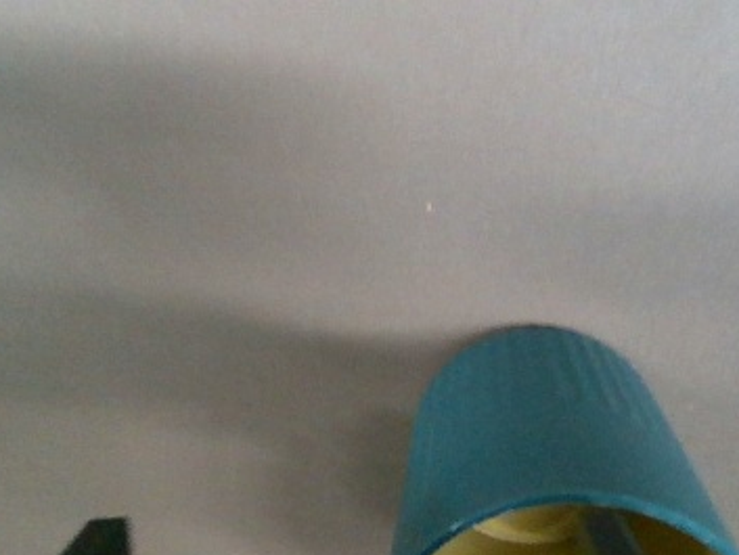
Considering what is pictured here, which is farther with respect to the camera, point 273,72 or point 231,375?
point 231,375

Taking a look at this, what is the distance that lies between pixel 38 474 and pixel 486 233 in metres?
0.167

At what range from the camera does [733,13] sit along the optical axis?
206 mm

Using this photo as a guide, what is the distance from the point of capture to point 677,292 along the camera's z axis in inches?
9.11

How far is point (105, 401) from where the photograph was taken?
0.262 metres

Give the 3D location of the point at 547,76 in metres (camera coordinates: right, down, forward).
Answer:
(0.048, -0.055, 0.216)

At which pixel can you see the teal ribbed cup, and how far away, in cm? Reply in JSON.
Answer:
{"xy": [545, 453], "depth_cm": 16.8}

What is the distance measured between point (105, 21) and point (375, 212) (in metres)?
0.091

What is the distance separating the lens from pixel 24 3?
22.5cm

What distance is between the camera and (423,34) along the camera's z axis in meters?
0.216

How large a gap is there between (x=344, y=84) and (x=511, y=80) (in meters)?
0.046

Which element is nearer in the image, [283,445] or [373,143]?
[373,143]

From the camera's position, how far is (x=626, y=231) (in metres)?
0.227

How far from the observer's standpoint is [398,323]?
24.3 centimetres

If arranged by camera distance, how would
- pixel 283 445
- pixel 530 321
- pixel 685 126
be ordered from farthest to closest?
pixel 283 445
pixel 530 321
pixel 685 126

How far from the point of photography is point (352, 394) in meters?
0.252

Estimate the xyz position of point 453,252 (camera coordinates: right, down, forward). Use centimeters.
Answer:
(2.4, -0.7, 23.4)

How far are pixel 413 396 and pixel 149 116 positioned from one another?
11.3 centimetres
